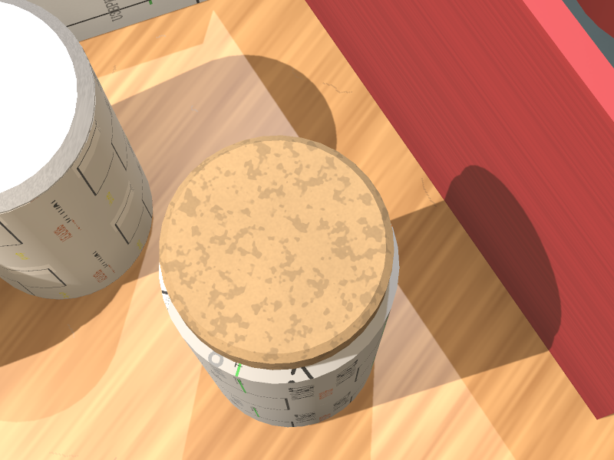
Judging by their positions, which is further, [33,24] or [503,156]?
[503,156]

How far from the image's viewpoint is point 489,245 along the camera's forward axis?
0.410 metres

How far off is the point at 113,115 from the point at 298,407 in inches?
4.17

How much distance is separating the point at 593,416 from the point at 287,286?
0.185 metres

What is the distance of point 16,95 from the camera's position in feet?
1.028

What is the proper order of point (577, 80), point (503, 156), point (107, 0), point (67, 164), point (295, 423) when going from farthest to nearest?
point (107, 0)
point (295, 423)
point (503, 156)
point (67, 164)
point (577, 80)

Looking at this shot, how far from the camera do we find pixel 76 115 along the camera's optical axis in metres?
0.312

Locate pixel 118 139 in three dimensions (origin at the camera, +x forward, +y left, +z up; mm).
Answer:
(355, 58, 28)

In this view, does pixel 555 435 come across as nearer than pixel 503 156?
No

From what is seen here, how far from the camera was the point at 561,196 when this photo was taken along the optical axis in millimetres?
316

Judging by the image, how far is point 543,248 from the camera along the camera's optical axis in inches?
14.03

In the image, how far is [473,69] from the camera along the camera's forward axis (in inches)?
12.71

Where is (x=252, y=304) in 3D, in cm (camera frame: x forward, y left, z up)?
(26.8, 1.3, -1.7)

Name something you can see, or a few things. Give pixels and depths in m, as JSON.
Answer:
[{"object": "jar", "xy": [280, 276], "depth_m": 0.270}]

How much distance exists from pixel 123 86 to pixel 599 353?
205 millimetres

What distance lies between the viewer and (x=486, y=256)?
42.1 centimetres

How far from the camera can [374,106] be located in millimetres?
441

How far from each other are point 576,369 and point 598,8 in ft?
0.474
